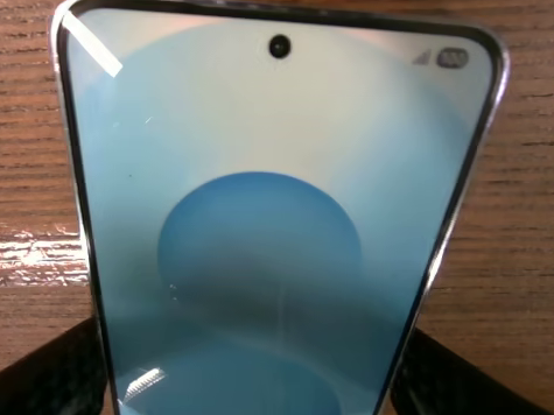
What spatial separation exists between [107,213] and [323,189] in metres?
0.041

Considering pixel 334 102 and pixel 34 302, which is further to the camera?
pixel 34 302

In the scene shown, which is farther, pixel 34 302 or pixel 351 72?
pixel 34 302

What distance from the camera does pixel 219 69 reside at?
6.0cm

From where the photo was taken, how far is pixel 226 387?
0.092 m

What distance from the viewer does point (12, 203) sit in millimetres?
77

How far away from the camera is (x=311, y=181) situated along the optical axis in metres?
0.069

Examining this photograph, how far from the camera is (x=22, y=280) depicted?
0.280 feet

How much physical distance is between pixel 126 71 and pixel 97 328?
59 mm

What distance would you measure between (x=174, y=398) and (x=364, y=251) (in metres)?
0.060

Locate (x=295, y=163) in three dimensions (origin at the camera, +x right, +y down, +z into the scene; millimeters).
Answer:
(3, -8, 67)

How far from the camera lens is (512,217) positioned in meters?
0.084

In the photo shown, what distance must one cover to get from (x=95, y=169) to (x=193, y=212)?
0.76 inches

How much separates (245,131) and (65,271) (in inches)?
2.19

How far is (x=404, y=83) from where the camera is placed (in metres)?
0.063

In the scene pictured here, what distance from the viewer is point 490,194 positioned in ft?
0.267

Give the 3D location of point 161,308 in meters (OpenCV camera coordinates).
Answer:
(-0.025, 0.022, 0.080)

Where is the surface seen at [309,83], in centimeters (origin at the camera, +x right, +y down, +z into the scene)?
(0.5, -2.0, 6.2)

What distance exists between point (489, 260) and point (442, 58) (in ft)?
0.164

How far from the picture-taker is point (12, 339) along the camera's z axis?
0.094m
